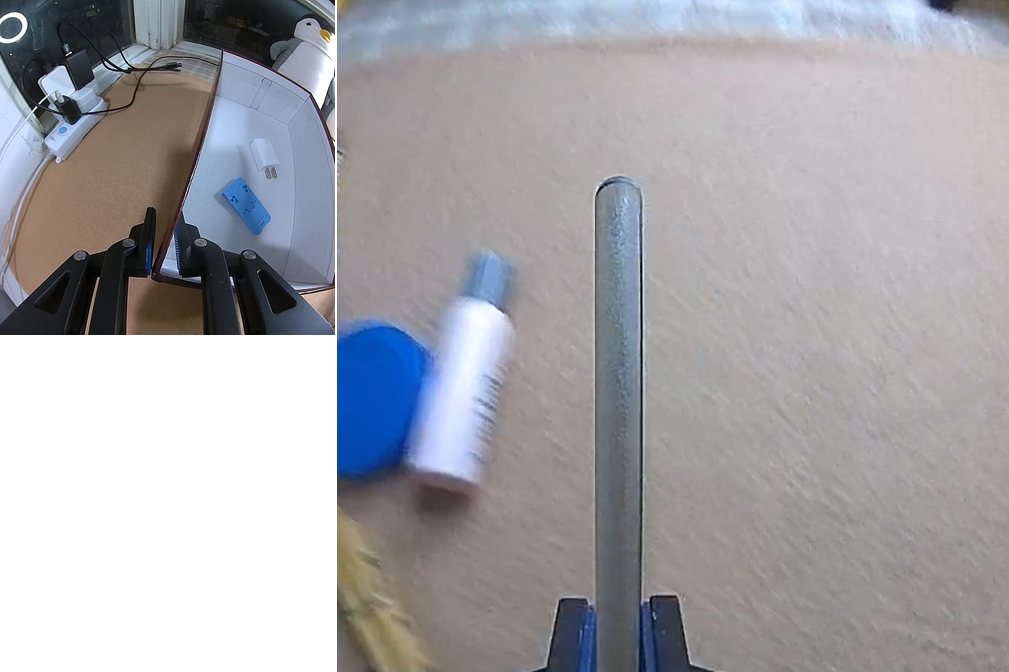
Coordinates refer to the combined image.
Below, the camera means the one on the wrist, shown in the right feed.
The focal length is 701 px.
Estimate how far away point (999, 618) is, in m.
0.163
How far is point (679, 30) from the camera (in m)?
0.249
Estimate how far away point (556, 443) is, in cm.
20.3
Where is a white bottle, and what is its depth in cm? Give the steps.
Pixel: (464, 387)
Edges: (431, 363), (504, 380)
Span in the image = √((504 - 431)² + (380 - 363)²) = 75 px
Actual span ≈ 2.2 cm
Depth = focal length · actual span / span in the image = 701 · 2.2 / 75 = 20.6 cm
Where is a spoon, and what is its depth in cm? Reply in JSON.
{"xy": [621, 378], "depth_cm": 12.4}
